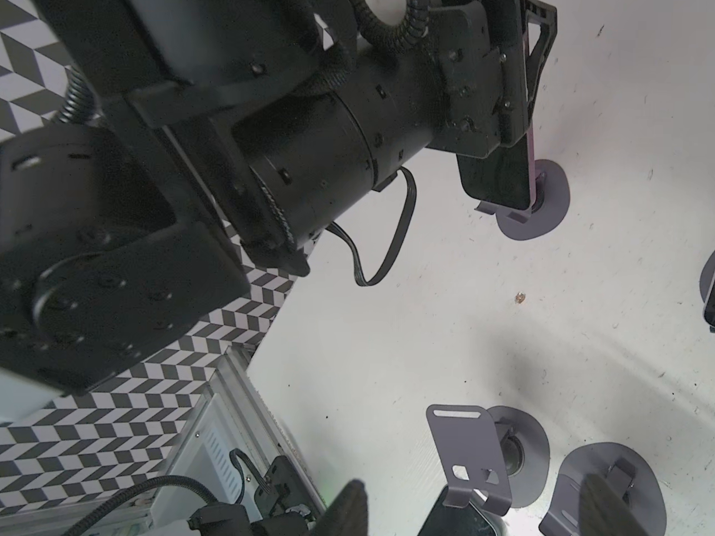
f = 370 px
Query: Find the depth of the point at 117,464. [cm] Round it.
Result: approximately 65 cm
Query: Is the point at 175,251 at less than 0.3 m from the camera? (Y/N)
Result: Y
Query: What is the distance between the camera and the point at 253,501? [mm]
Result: approximately 524 mm
